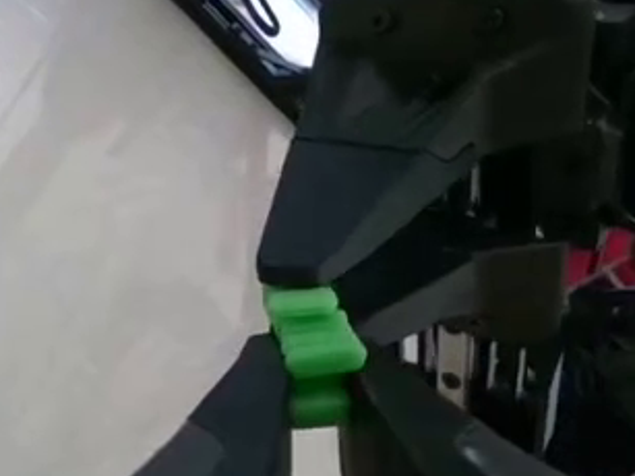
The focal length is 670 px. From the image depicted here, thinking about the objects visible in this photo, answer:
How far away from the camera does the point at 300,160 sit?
0.446ft

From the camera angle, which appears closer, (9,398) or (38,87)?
(9,398)

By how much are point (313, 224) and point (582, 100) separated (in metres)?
0.07

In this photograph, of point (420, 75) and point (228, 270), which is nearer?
point (420, 75)

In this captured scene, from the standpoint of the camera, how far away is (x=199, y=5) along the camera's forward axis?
0.67m

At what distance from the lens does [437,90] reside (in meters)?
0.15

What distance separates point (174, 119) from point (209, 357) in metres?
0.23

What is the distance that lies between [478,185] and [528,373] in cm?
6.7

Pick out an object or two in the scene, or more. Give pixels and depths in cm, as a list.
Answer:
- small green decoration (309, 350): 9.2 cm

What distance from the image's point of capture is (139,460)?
29.2 cm

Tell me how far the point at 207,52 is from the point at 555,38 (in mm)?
597

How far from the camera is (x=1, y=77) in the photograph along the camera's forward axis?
1.233ft

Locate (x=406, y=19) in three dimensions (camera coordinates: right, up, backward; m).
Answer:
(0.020, 0.049, -0.155)

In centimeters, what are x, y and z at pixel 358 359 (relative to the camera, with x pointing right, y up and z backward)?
(0.6, -1.7, -9.7)

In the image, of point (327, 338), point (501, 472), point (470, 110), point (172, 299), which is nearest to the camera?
point (501, 472)

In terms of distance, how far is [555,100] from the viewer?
15.5 centimetres

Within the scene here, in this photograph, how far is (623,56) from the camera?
17.4 centimetres

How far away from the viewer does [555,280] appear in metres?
0.17
